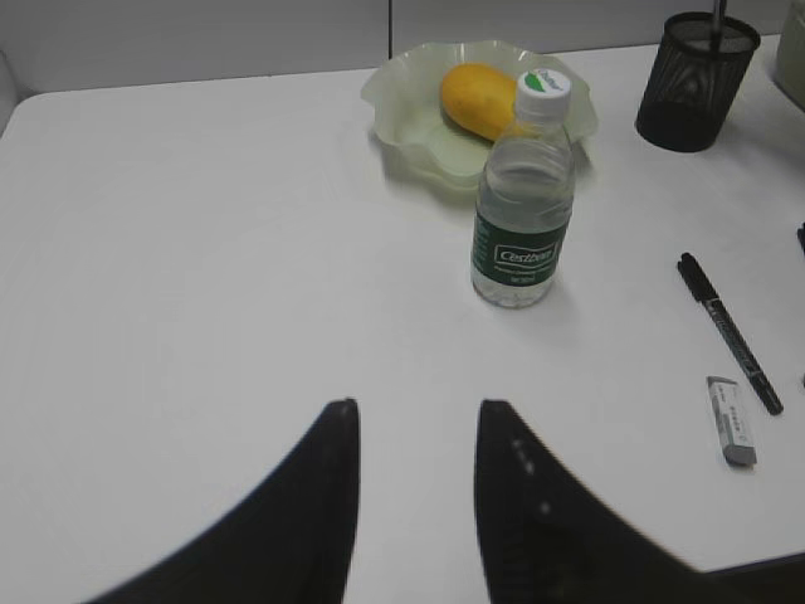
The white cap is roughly 1.1 inches across.
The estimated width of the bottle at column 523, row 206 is 2.3 inches.
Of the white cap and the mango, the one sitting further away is the mango.
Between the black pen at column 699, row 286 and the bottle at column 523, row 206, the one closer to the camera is the bottle.
